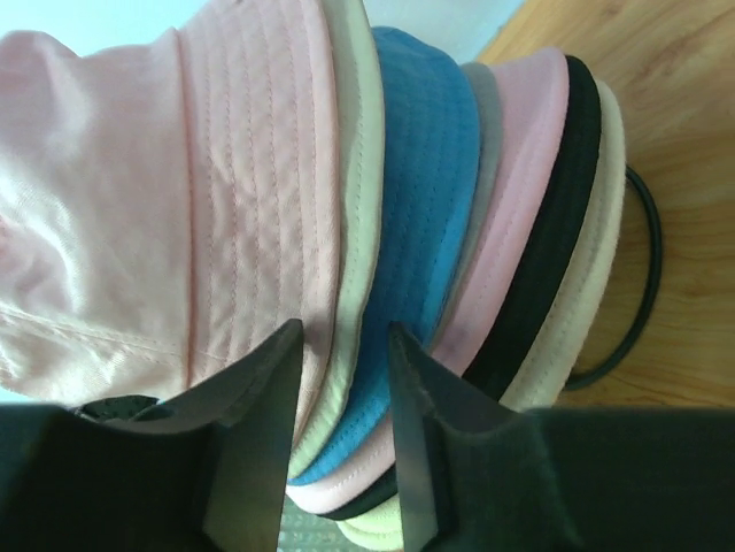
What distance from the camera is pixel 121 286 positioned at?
0.139 m

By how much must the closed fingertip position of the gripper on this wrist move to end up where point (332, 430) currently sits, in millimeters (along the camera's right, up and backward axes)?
(-4, -33, 0)

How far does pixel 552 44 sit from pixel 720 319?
246 millimetres

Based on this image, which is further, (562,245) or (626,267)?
(626,267)

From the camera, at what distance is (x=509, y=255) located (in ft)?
0.440

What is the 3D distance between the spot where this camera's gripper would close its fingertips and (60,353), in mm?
97

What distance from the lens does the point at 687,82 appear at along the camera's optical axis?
0.214 metres

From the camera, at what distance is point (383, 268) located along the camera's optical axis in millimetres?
141

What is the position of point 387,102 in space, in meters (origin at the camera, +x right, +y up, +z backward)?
(0.008, 0.055, -0.145)

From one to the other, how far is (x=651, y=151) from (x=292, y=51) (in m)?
0.193

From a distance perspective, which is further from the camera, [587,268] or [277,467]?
[587,268]

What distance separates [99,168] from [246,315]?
0.063 m

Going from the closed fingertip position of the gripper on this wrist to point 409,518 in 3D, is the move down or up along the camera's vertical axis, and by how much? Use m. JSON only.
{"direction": "down", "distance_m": 0.029}

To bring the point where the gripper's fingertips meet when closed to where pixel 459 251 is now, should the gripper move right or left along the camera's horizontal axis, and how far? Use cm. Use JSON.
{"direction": "right", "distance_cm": 3.6}

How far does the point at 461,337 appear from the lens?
0.139 metres

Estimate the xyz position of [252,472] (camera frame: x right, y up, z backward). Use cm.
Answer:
(-2.1, -3.7, -8.3)

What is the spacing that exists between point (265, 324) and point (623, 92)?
24.4cm

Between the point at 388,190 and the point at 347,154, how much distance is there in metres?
0.017

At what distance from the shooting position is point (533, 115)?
143mm

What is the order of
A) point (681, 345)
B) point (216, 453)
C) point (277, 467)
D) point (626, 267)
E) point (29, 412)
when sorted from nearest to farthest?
point (29, 412), point (216, 453), point (277, 467), point (681, 345), point (626, 267)

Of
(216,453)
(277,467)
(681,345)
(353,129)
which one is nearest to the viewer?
(216,453)

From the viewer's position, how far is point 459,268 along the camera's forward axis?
0.460 ft

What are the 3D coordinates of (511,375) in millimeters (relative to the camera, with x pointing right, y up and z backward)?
(47, -32, -141)

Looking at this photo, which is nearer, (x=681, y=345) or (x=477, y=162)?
(x=477, y=162)

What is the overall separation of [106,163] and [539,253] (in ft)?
0.443

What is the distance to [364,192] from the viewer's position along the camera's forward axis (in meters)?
0.131

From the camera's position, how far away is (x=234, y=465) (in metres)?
0.072
